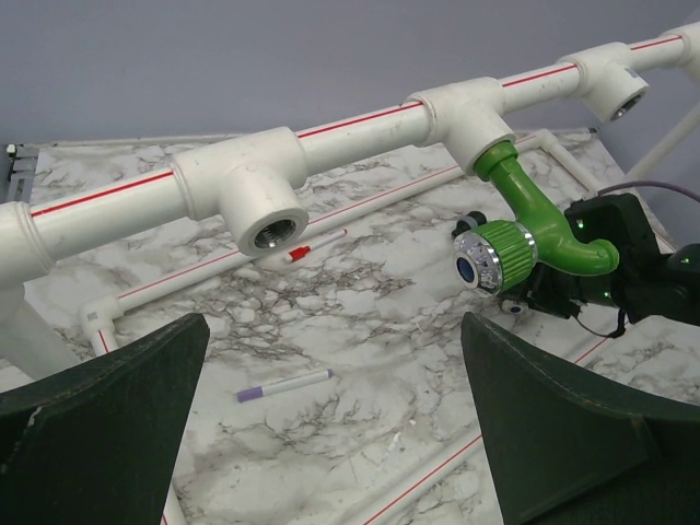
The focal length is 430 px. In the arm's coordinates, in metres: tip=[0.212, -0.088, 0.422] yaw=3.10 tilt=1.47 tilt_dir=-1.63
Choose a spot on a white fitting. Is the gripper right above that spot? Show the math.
White fitting: pixel (465, 109)
Where the gripper would land: (286, 483)
Error right in the image ≈ 0.078 m
Error up in the image ≈ 0.158 m
Image right, in the arm's axes = (cos(yaw), sin(yaw)) = (cos(3.10), sin(3.10)) = (-0.999, 0.042)
Image up, in the arm's axes = (-sin(yaw), cos(yaw)) = (-0.042, -0.999)
Move = error right · image right + error up · image up = 0.078 · (-0.999, 0.042) + 0.158 · (-0.042, -0.999) = (-0.085, -0.155) m
Goal = tip + move = (0.212, -0.088) + (-0.085, -0.155) = (0.127, -0.243) m
Distance to move = √((-0.085)² + (-0.155)²) = 0.177 m
Lined up (within 0.02 m)? 0.177 ≥ 0.02, so no
